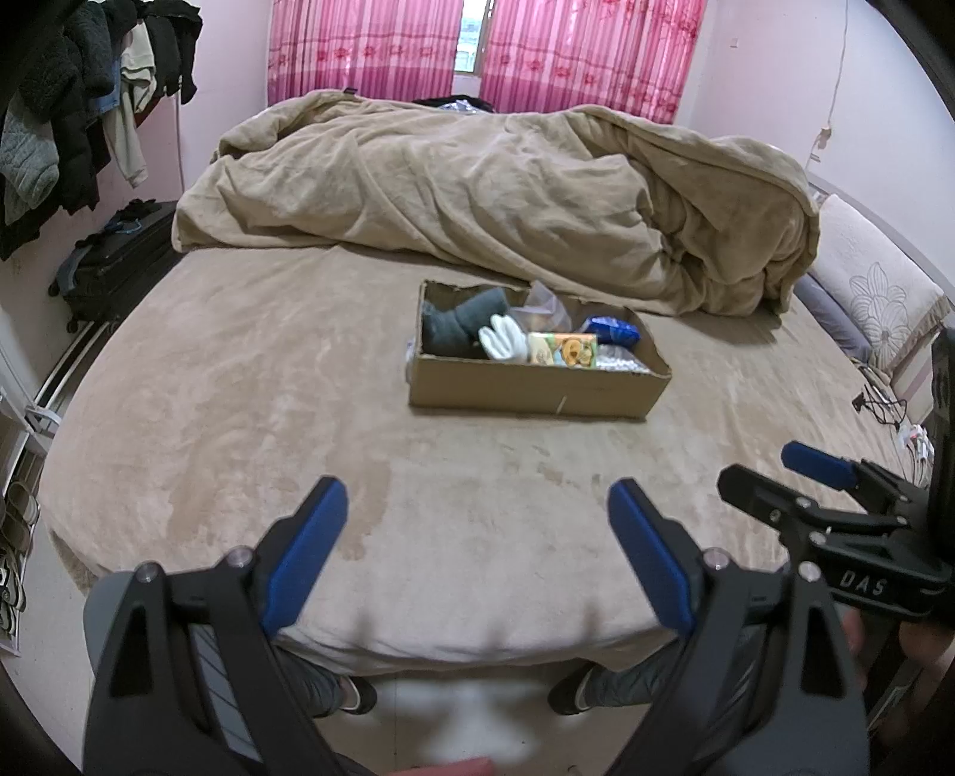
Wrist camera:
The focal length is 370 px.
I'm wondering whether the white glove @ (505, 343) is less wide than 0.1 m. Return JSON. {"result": true}
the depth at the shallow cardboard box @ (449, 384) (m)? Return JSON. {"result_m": 0.317}
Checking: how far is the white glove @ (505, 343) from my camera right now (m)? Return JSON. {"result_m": 0.309}
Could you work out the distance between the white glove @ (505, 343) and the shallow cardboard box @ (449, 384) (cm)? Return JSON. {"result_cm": 6.0}
